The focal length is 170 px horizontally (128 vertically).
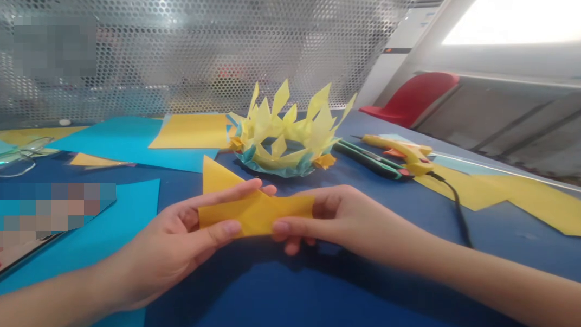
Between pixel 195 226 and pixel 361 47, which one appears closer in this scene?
pixel 195 226

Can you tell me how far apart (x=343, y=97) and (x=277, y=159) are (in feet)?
1.587

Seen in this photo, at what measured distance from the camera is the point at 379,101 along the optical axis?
2.783 metres

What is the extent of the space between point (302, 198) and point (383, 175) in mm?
200

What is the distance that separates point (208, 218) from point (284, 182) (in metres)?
0.147

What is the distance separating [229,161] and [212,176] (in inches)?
5.36

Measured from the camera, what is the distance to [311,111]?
31.1 cm

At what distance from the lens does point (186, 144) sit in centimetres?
28.1

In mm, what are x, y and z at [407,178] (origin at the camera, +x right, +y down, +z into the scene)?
(160, 28, 331)

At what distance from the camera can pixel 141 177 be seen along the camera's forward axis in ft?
0.655

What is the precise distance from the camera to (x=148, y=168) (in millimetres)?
220

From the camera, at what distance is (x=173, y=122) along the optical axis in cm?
34.0

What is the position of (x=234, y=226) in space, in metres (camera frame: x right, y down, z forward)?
(-0.045, 0.069, 0.136)

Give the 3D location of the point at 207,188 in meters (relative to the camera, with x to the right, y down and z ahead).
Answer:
(-0.076, 0.033, 0.147)

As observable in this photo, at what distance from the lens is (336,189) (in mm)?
182

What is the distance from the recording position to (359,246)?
155mm

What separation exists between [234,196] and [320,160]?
0.560ft

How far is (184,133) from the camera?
311 millimetres

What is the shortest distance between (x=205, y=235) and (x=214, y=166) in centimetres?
7.7
